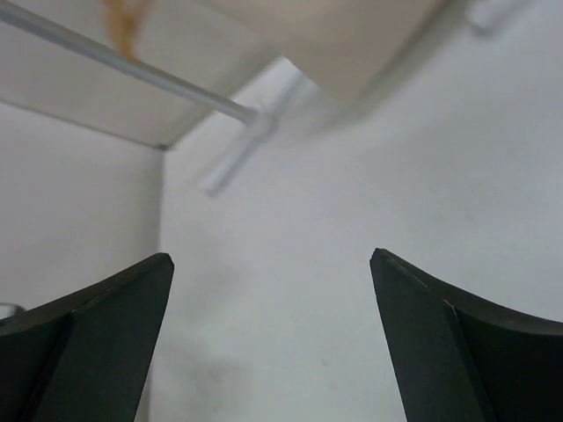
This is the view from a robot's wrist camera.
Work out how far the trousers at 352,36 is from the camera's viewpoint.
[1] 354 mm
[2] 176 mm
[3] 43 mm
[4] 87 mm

1

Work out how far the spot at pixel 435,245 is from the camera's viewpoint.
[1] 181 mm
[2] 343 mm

2

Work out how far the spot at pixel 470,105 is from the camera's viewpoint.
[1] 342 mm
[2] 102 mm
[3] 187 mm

1

